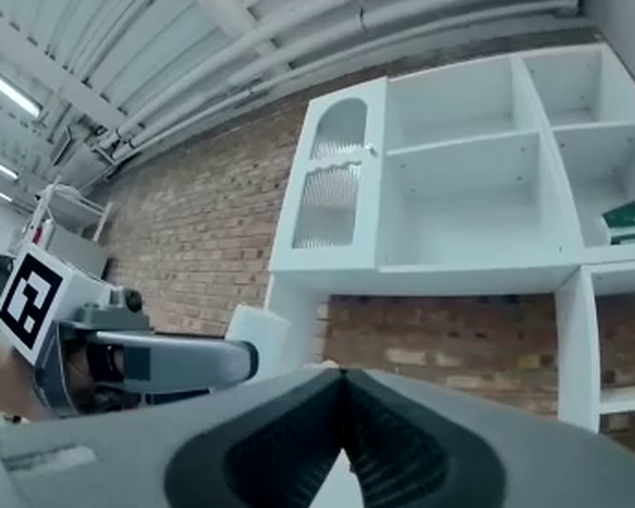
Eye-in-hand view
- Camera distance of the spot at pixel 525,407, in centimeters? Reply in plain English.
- The spot at pixel 525,407 has a depth from the camera of 58.7 cm.
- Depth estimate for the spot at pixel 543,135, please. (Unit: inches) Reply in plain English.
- From the viewpoint of this photo, the spot at pixel 543,135 is 19.4 in away.
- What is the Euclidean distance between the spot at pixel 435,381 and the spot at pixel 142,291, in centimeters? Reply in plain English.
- Measured in 3D, the distance from the spot at pixel 435,381 to the spot at pixel 142,291 is 186.0 cm.
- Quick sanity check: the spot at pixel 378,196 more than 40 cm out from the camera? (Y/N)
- Y
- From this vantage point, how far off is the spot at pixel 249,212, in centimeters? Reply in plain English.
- Along the camera's viewing axis, the spot at pixel 249,212 is 146.5 cm out.
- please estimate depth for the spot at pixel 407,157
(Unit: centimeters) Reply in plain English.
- The camera sees the spot at pixel 407,157 at a depth of 69.9 cm.
